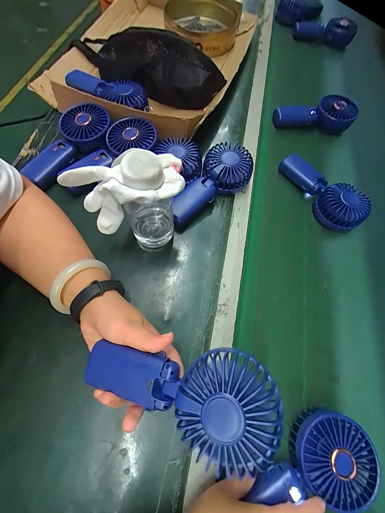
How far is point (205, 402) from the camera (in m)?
0.18
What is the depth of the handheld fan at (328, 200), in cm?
42.4
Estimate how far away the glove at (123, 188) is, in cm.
26.2
